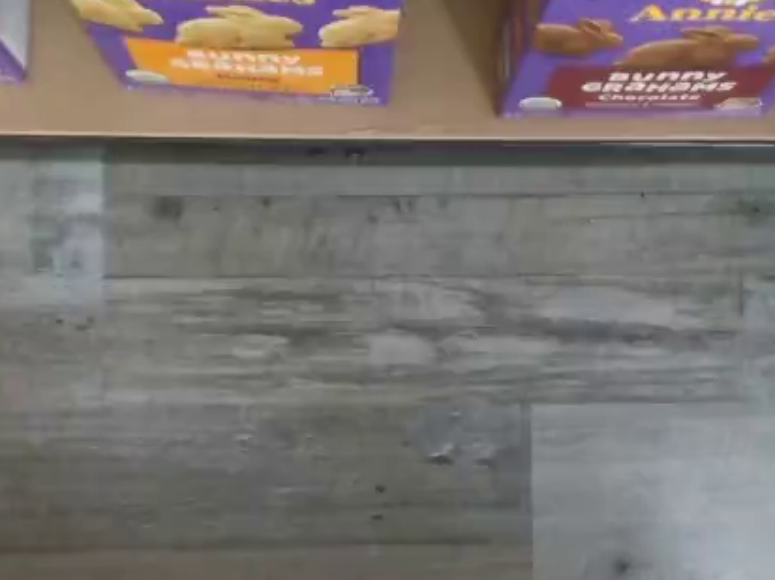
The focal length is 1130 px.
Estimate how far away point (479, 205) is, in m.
0.662
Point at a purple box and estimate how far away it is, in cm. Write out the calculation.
Pixel: (297, 27)
Edges: (89, 30), (396, 30)
Span in the image = 396 - 89 = 307 px
Real span ~ 13.6 cm
Distance from the camera = focal length * real span / span in the image = 1130 * 13.6 / 307 = 50.1 cm
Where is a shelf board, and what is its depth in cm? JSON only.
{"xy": [72, 98], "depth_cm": 58.8}
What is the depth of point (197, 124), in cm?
59.1
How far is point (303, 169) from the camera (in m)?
0.660
